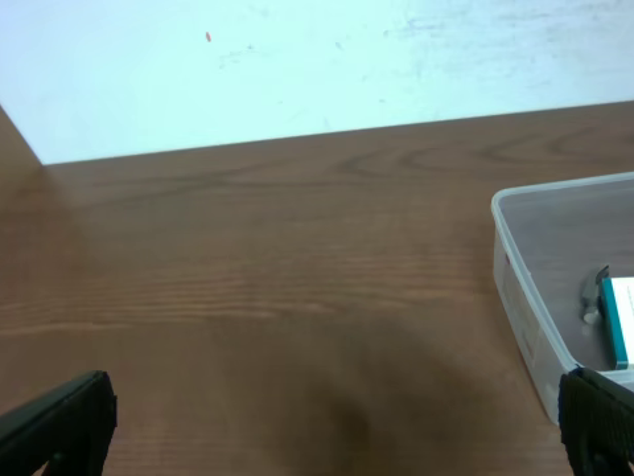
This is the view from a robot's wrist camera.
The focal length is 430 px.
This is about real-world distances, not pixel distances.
how far apart the spot at pixel column 501, row 280 and the spot at pixel column 564, row 158
Answer: 10.3 inches
Tell me the distance from the viewpoint to the spot at pixel column 340, row 343.
Answer: 15.9 inches
How far back from the lens is the spot at pixel column 511, row 158?
Answer: 22.1 inches
How far is the spot at pixel column 511, row 158 from the spot at pixel column 340, row 343?
Answer: 14.0 inches
what depth is the spot at pixel column 501, row 280 at
Answer: 15.3 inches
Say which is nearer to the lens: the spot at pixel column 564, row 158 or the spot at pixel column 515, row 295.
Answer: the spot at pixel column 515, row 295
Please tell me the depth of the spot at pixel column 338, row 163 as seen from the camera.
Answer: 24.5 inches
Find the distance between the spot at pixel column 601, row 280 and the camera.
Answer: 14.7 inches
